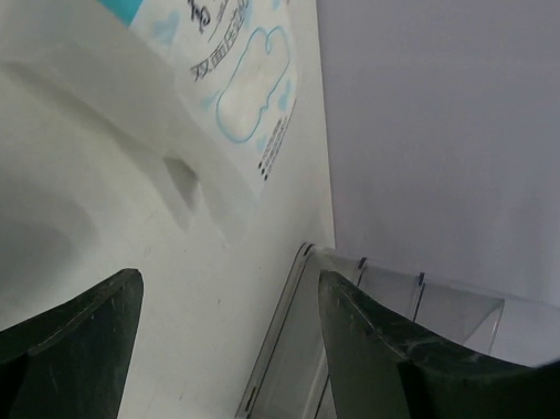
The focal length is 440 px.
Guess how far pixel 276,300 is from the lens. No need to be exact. 0.39 meters.
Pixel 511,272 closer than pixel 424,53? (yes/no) No.
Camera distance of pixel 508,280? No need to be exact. 0.47 meters.
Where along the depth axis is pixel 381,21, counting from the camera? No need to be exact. 0.31 meters.
